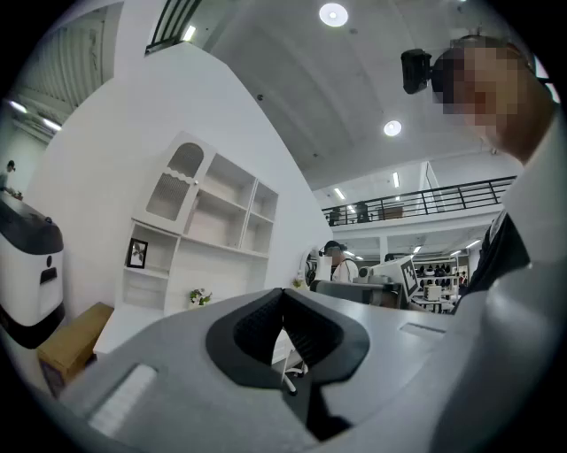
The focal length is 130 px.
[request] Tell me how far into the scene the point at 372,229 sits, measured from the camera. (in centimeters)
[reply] Roughly 379.9 cm.
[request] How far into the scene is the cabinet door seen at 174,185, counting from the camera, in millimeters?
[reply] 649 mm or so.
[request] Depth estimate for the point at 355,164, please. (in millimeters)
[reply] The depth is 4848 mm.
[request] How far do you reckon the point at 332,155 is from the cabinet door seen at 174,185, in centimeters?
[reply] Roughly 583.2 cm in a straight line.
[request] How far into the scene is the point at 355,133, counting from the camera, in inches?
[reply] Around 151.9 in.
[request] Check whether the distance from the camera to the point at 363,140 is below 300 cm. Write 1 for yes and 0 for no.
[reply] 0
